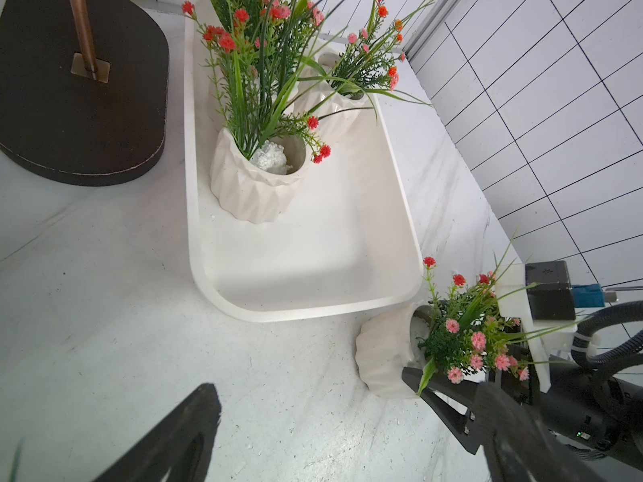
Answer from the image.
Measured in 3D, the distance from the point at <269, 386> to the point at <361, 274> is 16.8 cm.
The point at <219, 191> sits 28.6 cm from the camera.
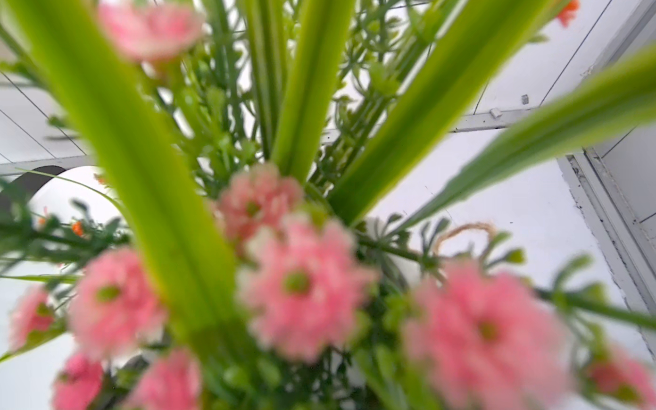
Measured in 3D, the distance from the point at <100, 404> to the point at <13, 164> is 56.5 cm.
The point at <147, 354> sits 5.6 cm from the camera.
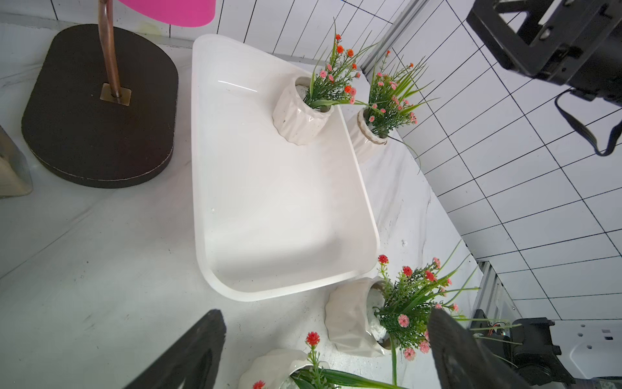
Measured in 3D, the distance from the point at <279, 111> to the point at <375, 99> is 19.2 cm.
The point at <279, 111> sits 38.2 cm from the camera.
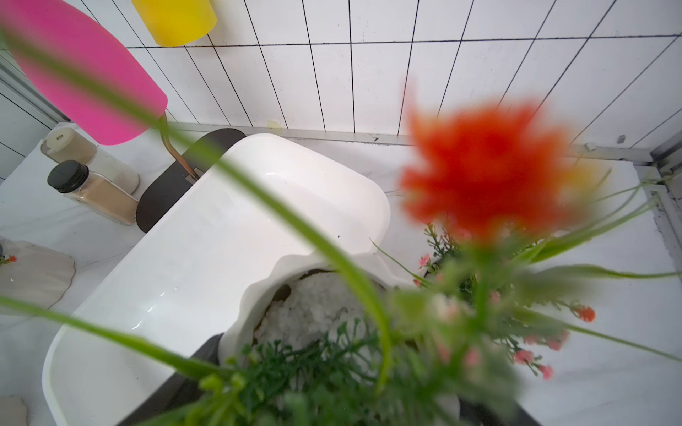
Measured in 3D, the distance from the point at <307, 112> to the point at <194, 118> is 25.8 cm.
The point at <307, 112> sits 43.0 cm from the camera.
